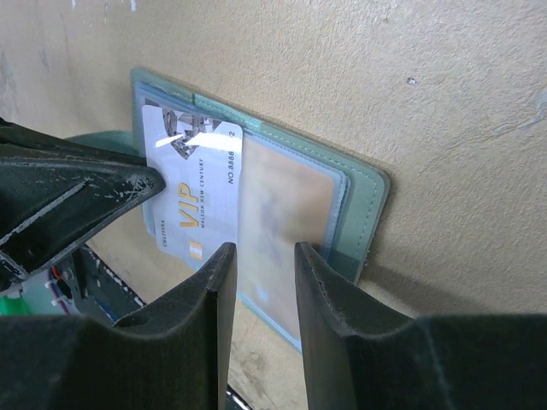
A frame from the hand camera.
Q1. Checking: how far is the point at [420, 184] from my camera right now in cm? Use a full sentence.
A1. The camera sees the point at [420, 184] at a depth of 12 centimetres.

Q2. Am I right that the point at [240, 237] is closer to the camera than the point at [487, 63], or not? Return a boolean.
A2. false

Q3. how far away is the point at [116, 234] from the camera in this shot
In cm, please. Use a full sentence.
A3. The depth of the point at [116, 234] is 31 centimetres.

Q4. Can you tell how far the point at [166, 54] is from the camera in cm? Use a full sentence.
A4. The photo places the point at [166, 54] at a depth of 18 centimetres.

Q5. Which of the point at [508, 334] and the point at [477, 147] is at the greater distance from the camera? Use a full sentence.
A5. Depth comparison of the point at [508, 334] and the point at [477, 147]: the farther is the point at [477, 147].

